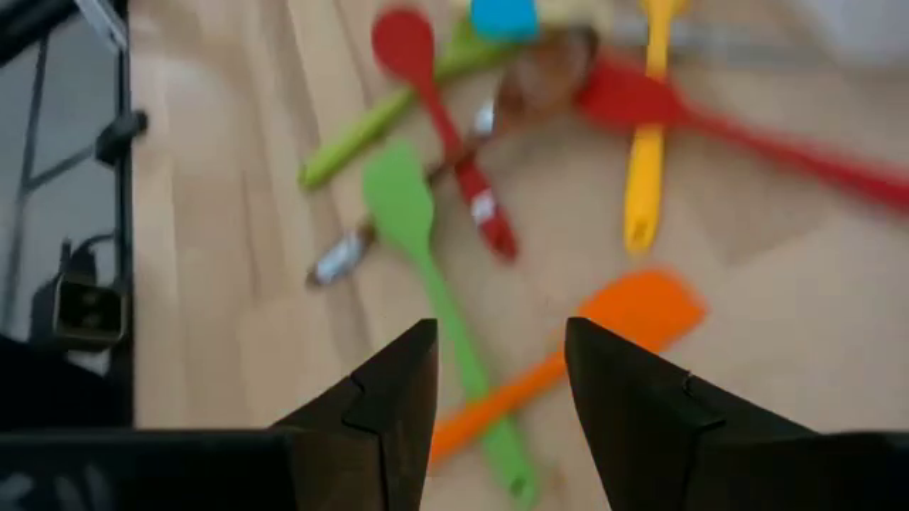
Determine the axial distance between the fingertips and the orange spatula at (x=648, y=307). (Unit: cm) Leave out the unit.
10.3
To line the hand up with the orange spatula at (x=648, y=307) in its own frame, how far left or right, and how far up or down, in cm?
right 8.2, down 4.4
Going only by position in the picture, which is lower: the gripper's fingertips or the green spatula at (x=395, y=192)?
the gripper's fingertips
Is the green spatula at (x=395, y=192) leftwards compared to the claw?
yes
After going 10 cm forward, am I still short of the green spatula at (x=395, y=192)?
yes
